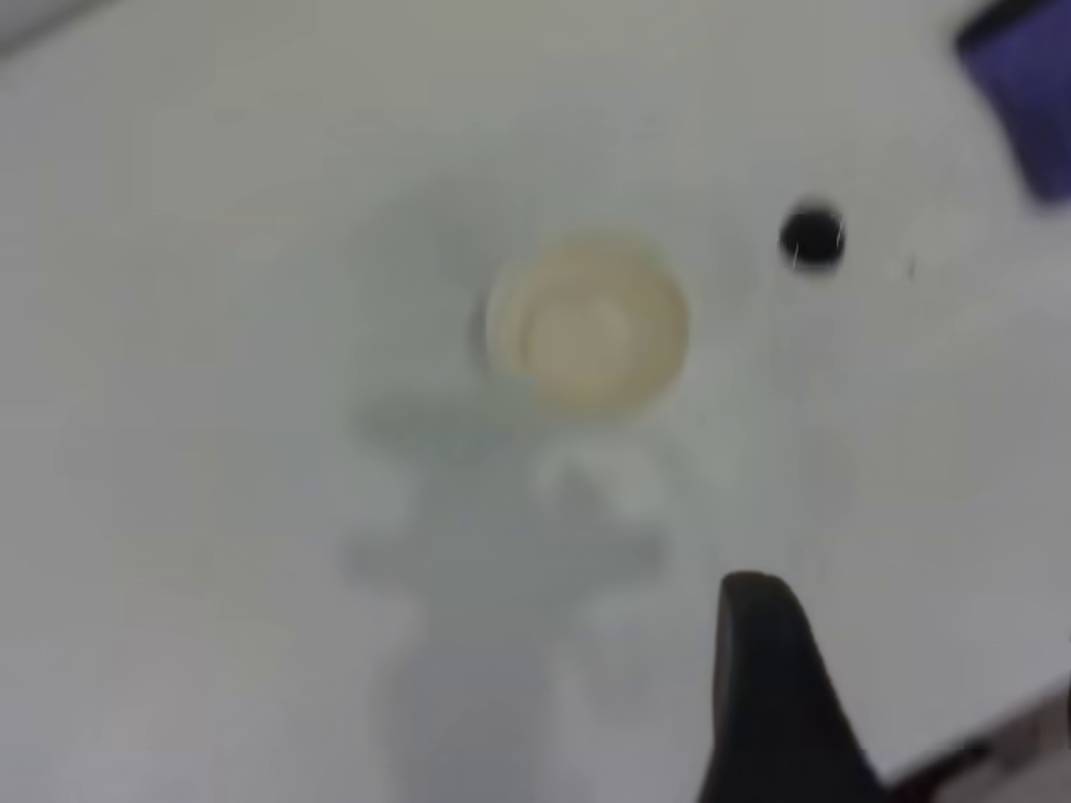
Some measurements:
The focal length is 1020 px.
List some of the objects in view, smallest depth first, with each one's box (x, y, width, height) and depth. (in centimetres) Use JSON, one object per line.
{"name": "small black round object", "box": [780, 204, 67, 69], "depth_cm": 56.3}
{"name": "dark blue cloth", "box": [957, 0, 114, 202], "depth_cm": 57.0}

